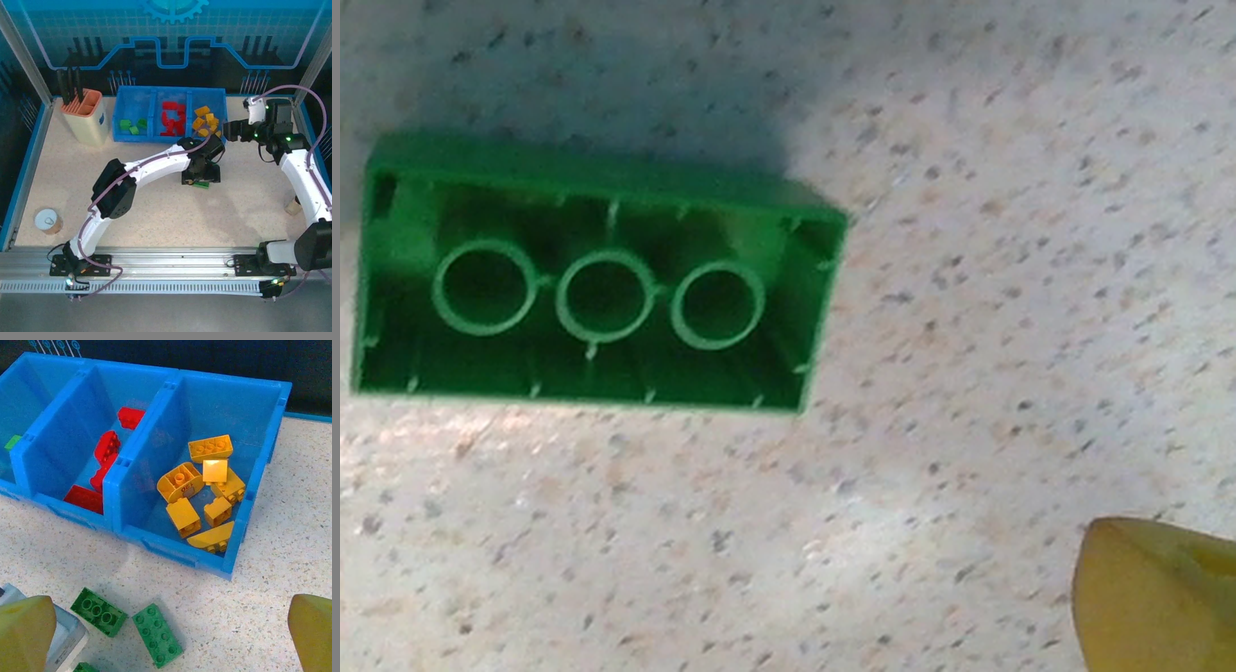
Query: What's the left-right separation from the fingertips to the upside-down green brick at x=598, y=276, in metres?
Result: Left 0.014 m
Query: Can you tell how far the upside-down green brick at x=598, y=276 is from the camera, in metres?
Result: Approx. 0.124 m
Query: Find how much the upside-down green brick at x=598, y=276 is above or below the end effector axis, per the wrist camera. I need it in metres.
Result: Up 0.012 m
